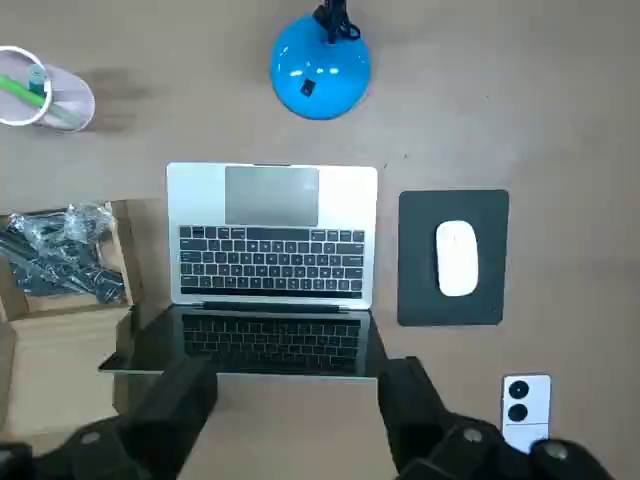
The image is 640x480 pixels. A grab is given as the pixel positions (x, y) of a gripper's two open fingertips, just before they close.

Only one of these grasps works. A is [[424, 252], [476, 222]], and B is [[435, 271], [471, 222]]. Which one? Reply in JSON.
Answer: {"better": "A", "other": "finger_hits_object"}

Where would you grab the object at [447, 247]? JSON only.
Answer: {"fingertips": [[428, 261], [479, 255]]}

